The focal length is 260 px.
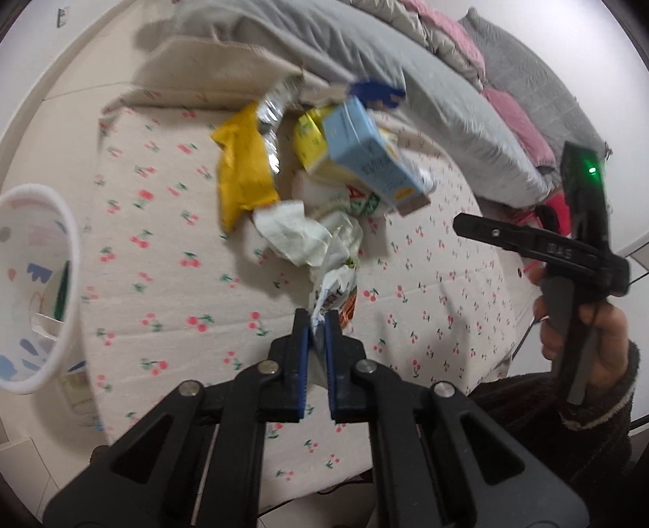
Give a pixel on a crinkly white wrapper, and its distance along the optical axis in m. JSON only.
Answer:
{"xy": [333, 290], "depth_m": 0.169}

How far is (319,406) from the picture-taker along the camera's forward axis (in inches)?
6.89

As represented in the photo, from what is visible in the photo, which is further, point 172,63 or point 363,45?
point 363,45

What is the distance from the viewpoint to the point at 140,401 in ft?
0.377

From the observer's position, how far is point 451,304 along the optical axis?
0.953 feet

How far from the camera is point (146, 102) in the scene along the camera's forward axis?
0.169m

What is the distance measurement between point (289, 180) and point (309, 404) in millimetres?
199

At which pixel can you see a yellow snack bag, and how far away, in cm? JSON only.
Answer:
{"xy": [274, 112], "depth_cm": 18.0}

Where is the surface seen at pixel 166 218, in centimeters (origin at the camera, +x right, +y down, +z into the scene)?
(-12.0, -3.4, 16.6)

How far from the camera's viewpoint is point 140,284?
0.466 feet

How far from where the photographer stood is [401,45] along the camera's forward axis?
433mm

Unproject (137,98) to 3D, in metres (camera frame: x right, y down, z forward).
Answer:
(-0.187, -0.164, 0.161)

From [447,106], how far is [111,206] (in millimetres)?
517

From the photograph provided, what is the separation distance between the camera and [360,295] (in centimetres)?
22.8

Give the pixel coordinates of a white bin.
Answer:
(64,242)

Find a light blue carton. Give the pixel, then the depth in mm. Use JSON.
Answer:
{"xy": [368, 153], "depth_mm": 158}

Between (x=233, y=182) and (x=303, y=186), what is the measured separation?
5.7 cm

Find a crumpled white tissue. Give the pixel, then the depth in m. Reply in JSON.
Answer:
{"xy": [304, 238], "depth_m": 0.167}

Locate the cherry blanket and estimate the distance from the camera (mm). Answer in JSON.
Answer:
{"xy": [170, 284], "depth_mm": 154}

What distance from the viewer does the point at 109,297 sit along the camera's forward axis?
0.417ft

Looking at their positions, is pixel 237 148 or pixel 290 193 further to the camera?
pixel 290 193

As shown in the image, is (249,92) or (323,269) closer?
(323,269)

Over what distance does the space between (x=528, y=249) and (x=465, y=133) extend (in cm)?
44.5
